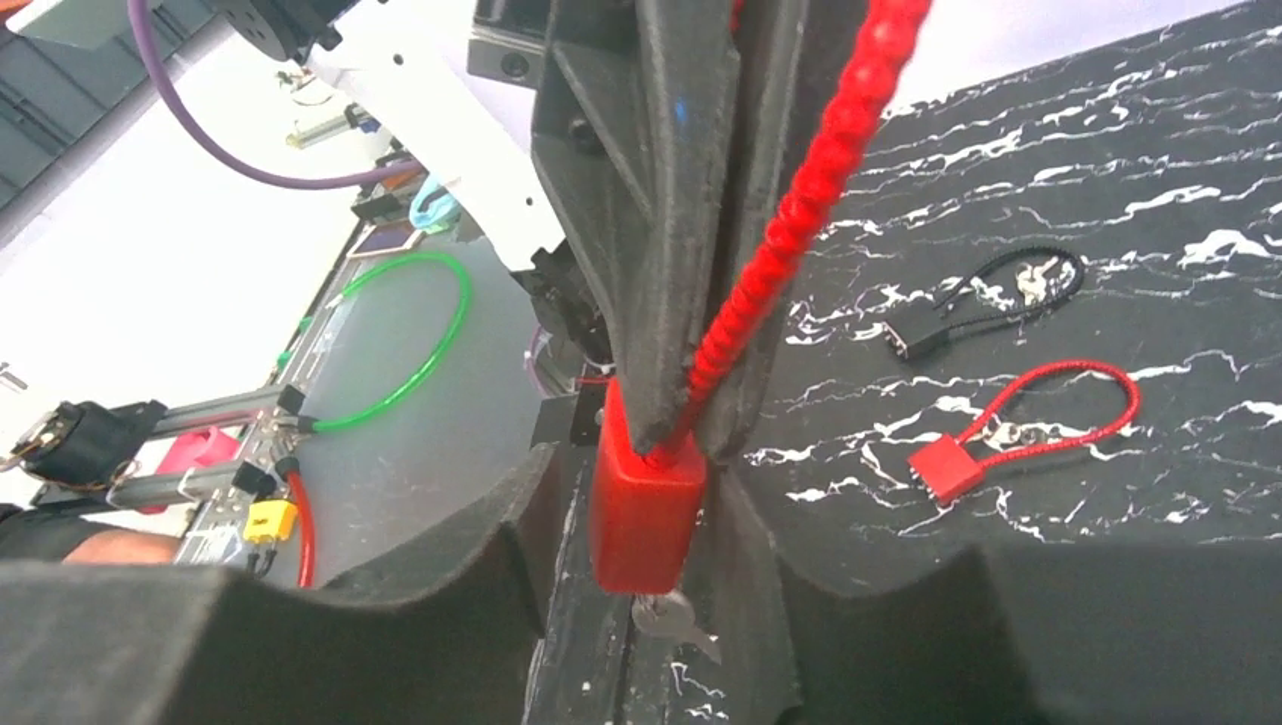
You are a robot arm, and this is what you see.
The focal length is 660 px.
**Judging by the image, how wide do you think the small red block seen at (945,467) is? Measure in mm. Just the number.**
31

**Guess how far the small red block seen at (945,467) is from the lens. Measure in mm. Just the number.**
394

